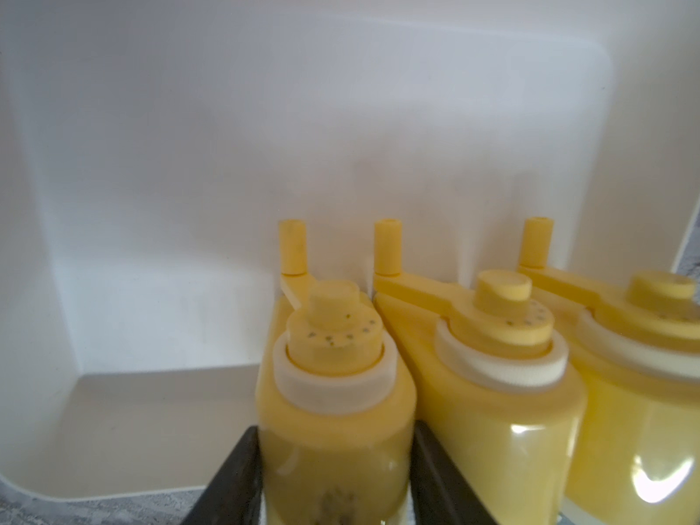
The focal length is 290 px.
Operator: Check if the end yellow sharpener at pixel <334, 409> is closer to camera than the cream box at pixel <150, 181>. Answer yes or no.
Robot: yes
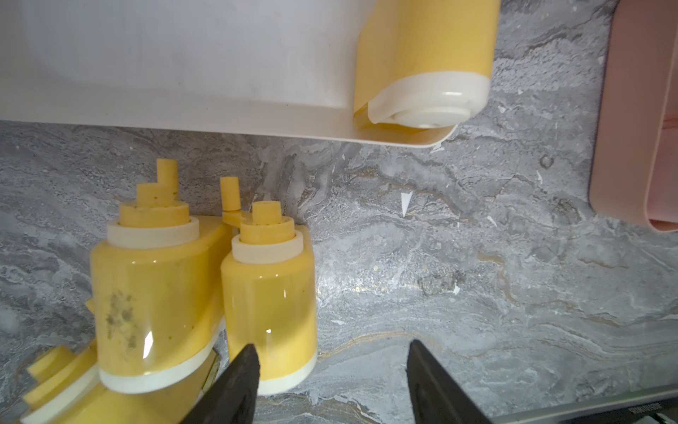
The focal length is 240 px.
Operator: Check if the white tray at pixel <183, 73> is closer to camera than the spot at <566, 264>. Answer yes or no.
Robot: yes
